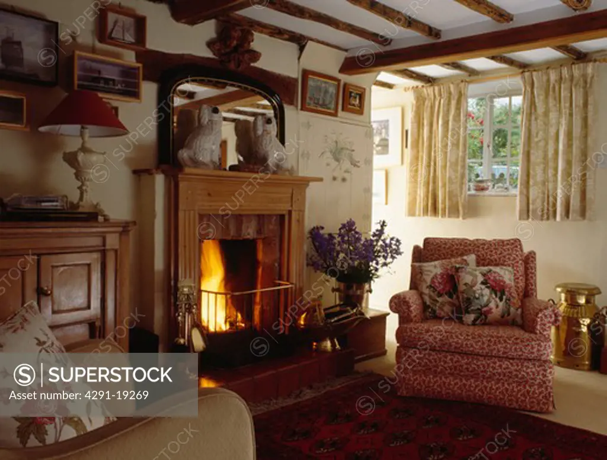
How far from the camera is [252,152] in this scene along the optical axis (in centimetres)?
371

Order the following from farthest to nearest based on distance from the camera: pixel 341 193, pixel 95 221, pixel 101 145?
pixel 341 193, pixel 101 145, pixel 95 221

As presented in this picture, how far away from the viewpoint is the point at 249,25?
3.67 metres

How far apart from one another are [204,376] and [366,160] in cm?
227

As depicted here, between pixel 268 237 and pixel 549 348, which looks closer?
pixel 549 348

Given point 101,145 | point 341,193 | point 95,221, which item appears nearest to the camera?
point 95,221

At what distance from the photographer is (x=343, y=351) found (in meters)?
3.91

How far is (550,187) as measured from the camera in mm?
4625

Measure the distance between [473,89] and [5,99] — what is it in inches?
157

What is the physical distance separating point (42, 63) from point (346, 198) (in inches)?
96.3

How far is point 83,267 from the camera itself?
8.18ft

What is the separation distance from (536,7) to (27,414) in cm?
352

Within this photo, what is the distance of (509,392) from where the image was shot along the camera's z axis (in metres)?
3.22

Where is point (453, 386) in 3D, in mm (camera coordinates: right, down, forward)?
(863, 902, 3311)

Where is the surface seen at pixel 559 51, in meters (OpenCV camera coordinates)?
(1.93, -1.35, 4.34)

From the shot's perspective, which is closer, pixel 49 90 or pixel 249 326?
pixel 49 90

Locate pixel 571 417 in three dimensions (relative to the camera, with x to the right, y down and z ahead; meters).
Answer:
(1.49, 1.04, 3.20)

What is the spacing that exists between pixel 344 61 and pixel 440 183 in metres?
1.56

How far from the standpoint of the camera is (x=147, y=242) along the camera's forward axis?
3271 mm

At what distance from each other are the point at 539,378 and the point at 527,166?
2.15m

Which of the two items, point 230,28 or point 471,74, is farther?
point 471,74

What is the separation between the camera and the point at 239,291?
3.80 m

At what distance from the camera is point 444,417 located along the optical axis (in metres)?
3.10
